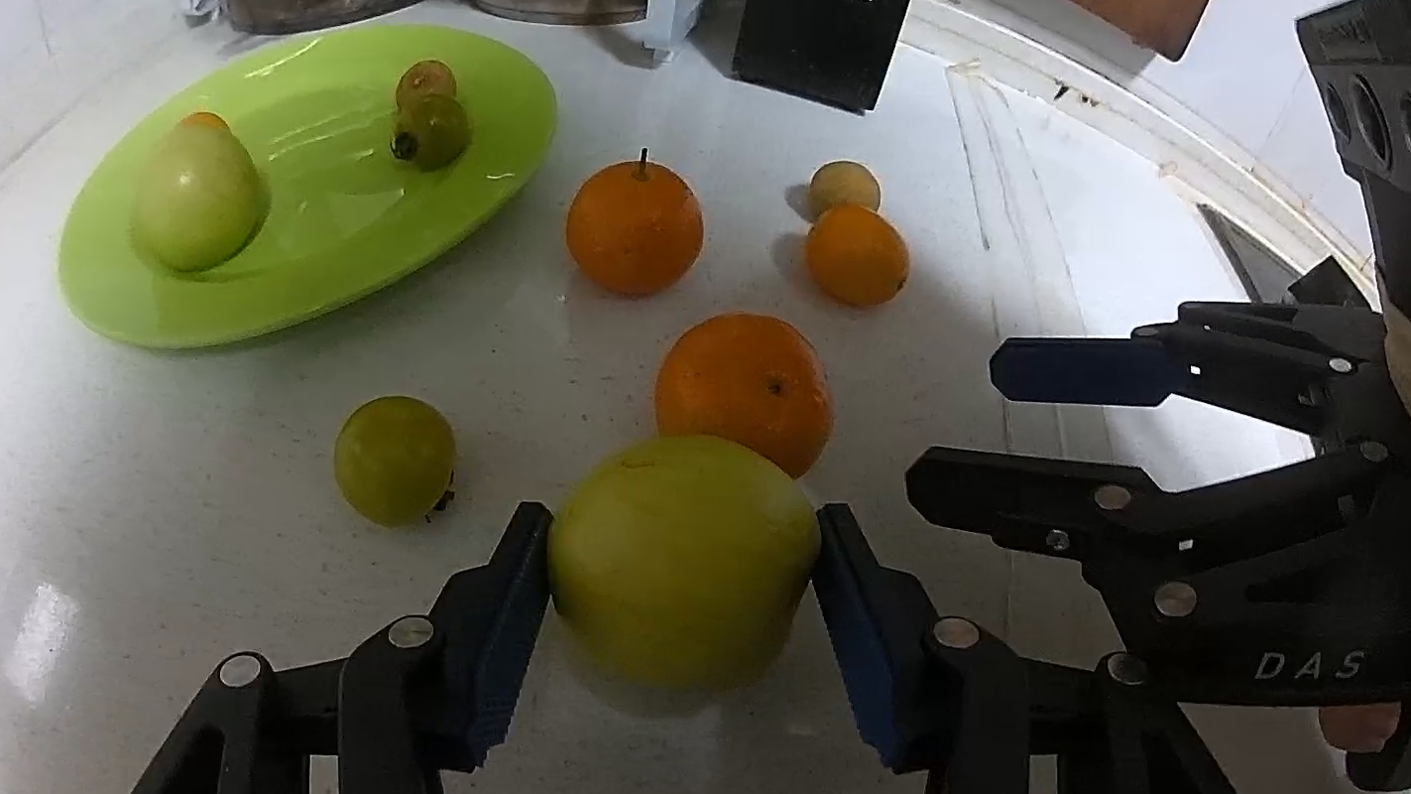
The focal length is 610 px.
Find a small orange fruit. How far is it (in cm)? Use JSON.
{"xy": [741, 379], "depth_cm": 13.1}
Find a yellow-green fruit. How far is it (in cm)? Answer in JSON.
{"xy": [686, 549], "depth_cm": 9.4}
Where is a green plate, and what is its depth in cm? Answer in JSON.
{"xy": [355, 217], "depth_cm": 18.9}
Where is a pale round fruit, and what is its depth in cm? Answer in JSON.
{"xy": [201, 199], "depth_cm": 14.6}
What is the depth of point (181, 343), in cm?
12.9
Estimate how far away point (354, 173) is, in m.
0.206
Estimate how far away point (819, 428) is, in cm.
13.6
